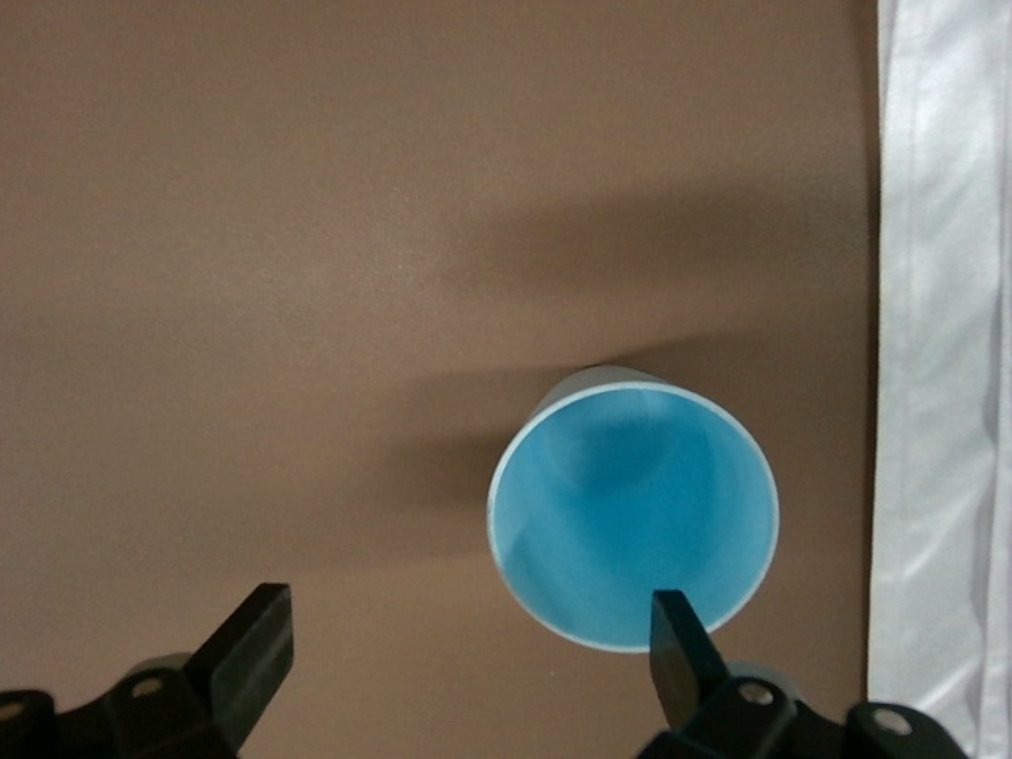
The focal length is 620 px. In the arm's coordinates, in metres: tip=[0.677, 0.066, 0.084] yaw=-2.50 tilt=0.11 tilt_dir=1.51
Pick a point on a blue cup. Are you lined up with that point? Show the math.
Blue cup: at (630, 490)
Going straight down, the gripper lands at: (500, 503)
Offset right in the image ≈ 0.051 m
Offset up in the image ≈ 0.007 m
Image right, in the arm's axes = (cos(yaw), sin(yaw)) = (cos(-2.50), sin(-2.50)) = (-0.801, -0.598)
Image up, in the arm's axes = (-sin(yaw), cos(yaw)) = (0.598, -0.801)
Move = offset right × image right + offset up × image up = 0.051 × (-0.801, -0.598) + 0.007 × (0.598, -0.801) = (-0.037, -0.036) m
New position = tip + move = (0.677, 0.066) + (-0.037, -0.036) = (0.640, 0.030) m
Length of the move = √((-0.037)² + (-0.036)²) = 0.052 m
Lined up (within 0.02 m)? 0.052 ≥ 0.02, so no
